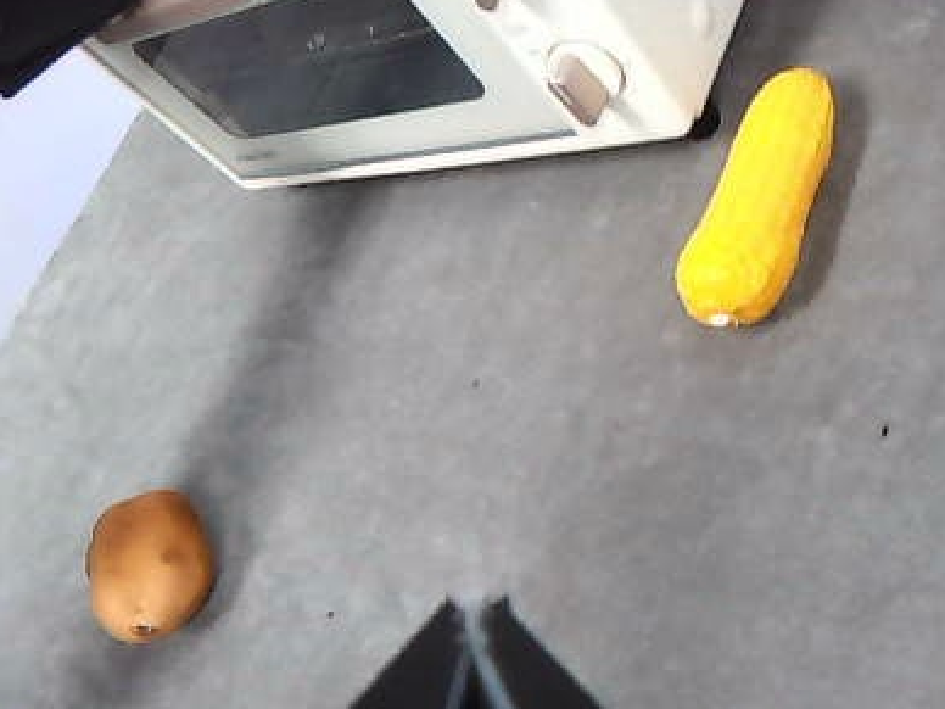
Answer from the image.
Sweeping your gaze from the left side of the picture, which of the potato at pixel column 152, row 556 or the yellow bumpy vegetable at pixel column 736, row 264 would you notice earlier? -> The potato.
If the hand sits mid-frame, which side of it, right or left, has more room to spare because of the potato at pixel column 152, row 556? -> Right.
Does hugging the left side of the frame give less or more clearance from the yellow bumpy vegetable at pixel column 736, row 264 than hugging the right side? -> More.
